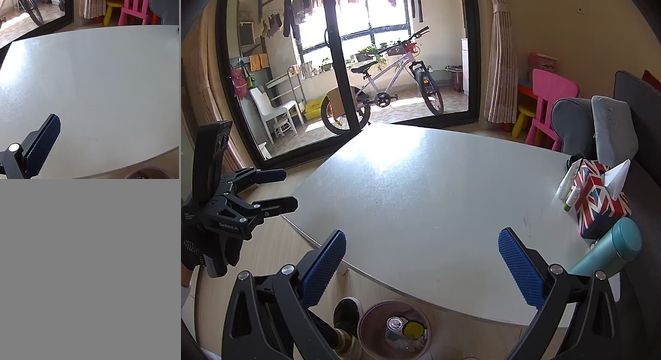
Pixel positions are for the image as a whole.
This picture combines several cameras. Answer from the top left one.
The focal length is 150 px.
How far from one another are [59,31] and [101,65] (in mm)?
1268

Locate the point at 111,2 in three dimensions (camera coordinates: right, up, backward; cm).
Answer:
(20.0, 90.8, -132.0)

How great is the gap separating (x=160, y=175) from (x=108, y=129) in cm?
37.4

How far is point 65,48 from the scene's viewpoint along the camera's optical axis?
51.0cm

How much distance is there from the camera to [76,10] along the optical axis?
1.483 meters

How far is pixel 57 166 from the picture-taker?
0.260m

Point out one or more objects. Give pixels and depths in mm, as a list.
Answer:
- table (109, 81): 395 mm

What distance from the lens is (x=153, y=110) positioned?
0.324m

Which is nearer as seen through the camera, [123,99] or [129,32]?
[123,99]

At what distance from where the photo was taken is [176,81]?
376mm

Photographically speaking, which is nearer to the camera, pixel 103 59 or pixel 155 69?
pixel 155 69

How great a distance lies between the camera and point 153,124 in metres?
0.301

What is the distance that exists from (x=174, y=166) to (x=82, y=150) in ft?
1.974

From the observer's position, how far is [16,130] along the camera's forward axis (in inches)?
12.33

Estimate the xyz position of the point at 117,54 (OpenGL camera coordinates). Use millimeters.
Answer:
(92, 115, -470)

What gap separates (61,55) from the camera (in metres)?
0.484

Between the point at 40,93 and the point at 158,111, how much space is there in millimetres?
306

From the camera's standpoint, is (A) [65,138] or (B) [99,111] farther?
(B) [99,111]
